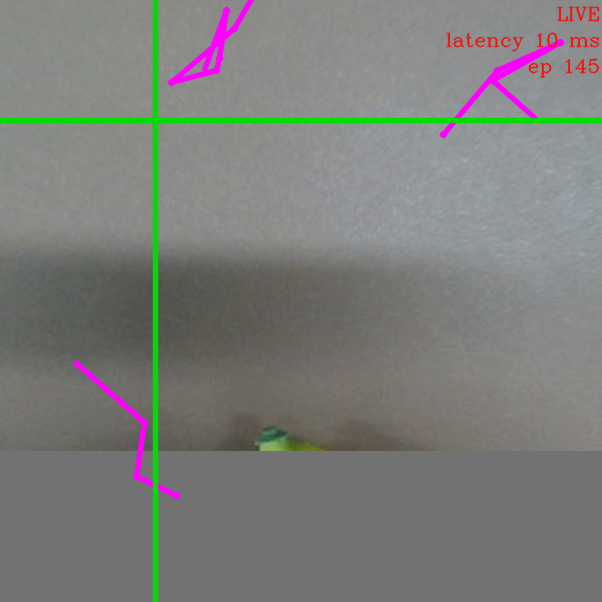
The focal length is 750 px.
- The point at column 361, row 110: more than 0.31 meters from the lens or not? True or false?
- False
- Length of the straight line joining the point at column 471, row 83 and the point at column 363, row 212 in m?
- Approximately 0.046 meters
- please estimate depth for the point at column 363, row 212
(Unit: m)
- Approximately 0.208 meters
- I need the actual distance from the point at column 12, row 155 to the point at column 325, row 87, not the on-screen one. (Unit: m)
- Approximately 0.087 meters
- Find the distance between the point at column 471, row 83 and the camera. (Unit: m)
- Approximately 0.205 meters
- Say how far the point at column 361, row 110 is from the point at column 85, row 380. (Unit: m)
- Approximately 0.108 meters
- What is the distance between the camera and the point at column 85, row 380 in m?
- Approximately 0.217 meters
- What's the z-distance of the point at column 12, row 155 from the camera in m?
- Approximately 0.219 meters
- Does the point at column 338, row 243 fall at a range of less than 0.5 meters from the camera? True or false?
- True
